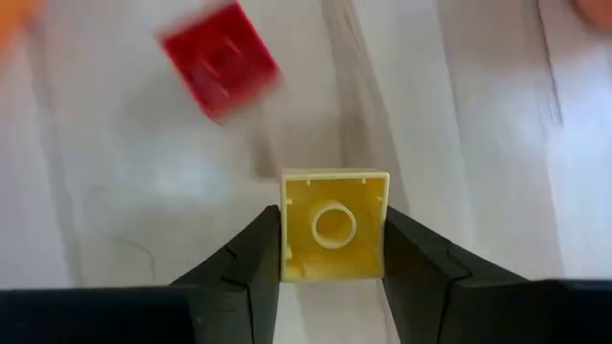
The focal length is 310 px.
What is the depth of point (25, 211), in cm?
12.7
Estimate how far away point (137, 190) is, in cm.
13.2
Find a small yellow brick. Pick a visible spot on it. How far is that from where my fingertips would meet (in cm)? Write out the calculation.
Where the fingertips would meet: at (334, 223), depth ≈ 10.9 cm
Small yellow brick: at (335, 199), depth ≈ 9.6 cm
Ahead = object depth - fingertip depth = 9.6 - 10.9 = -1.3 cm
Right of the fingertips ≈ -0.1 cm
Down from the fingertips ≈ -1.0 cm
Total distance = √(ahead² + right² + down²) = √((-1.3)² + (-0.1)² + (-1.0)²) = 1.6 cm
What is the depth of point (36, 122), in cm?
12.8
